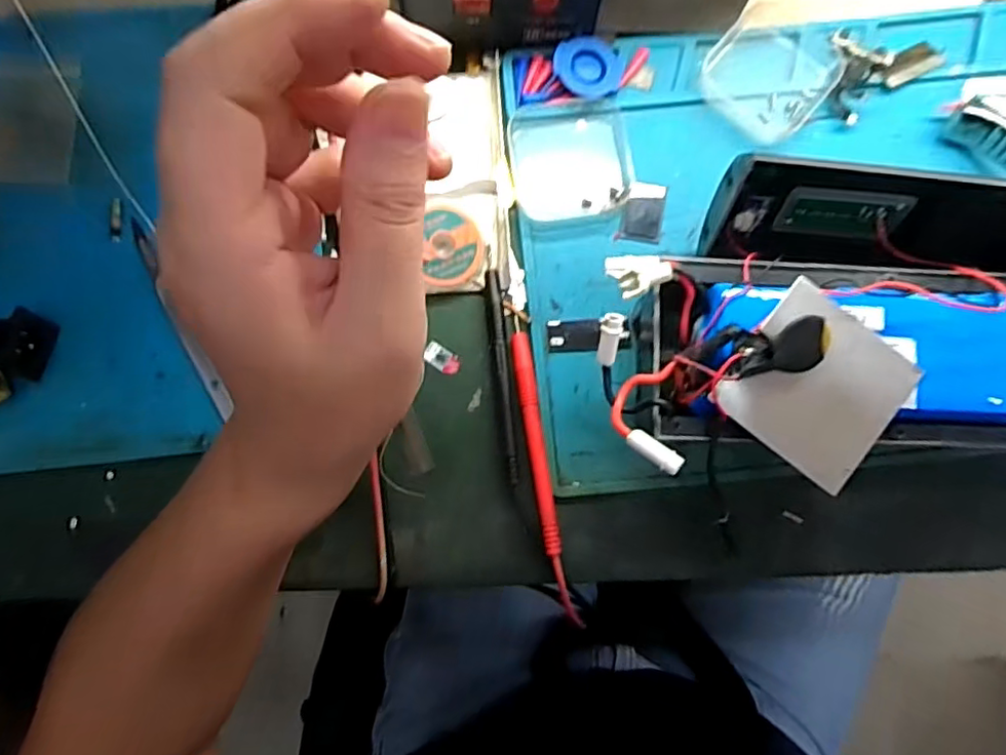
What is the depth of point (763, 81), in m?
0.34
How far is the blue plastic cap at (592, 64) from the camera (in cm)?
33.6
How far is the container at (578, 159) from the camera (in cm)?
33.8
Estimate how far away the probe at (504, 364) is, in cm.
32.1
